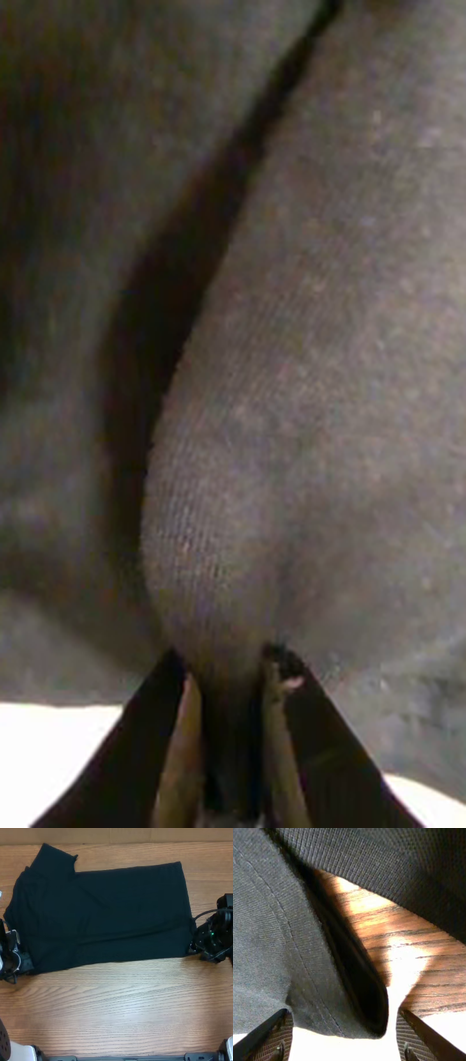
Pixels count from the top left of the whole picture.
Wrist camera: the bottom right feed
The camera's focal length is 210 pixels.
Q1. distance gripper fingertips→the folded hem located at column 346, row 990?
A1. Looks like 0.027 meters.

